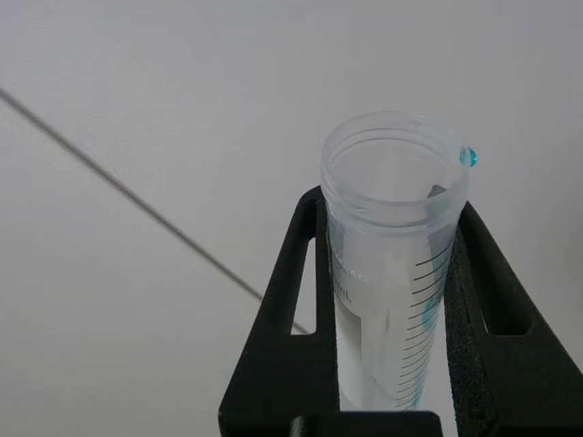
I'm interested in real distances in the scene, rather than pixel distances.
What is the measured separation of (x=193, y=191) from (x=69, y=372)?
0.611ft

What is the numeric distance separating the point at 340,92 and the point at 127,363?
0.268 m

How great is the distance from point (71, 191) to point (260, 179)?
14.4 cm

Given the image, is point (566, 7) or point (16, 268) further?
point (16, 268)

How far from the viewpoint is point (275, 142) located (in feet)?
1.011

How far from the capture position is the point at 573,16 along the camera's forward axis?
25.4cm

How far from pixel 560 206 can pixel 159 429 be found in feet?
1.175

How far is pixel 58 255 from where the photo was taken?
0.358 metres

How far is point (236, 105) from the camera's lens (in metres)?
0.307

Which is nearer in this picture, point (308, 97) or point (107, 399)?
point (308, 97)

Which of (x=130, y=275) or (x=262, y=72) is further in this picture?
(x=130, y=275)

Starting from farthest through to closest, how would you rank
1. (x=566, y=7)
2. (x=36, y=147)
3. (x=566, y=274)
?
1. (x=36, y=147)
2. (x=566, y=274)
3. (x=566, y=7)

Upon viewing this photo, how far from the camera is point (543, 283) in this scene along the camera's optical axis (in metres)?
0.292

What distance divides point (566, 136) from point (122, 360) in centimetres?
37.0

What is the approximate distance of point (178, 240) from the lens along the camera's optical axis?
33.8cm

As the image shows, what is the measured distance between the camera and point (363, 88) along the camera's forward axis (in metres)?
0.288

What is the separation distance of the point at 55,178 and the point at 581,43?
1.236ft

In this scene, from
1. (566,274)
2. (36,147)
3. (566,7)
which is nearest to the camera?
(566,7)

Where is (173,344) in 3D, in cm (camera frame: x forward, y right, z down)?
(36.0, -9.1, 9.9)

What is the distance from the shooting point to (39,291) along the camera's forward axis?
367mm

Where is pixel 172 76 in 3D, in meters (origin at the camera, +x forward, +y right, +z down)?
(0.312, -0.080, -0.098)

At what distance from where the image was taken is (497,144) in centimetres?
28.0

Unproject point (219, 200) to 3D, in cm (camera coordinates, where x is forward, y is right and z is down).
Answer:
(32.5, -5.0, -1.3)
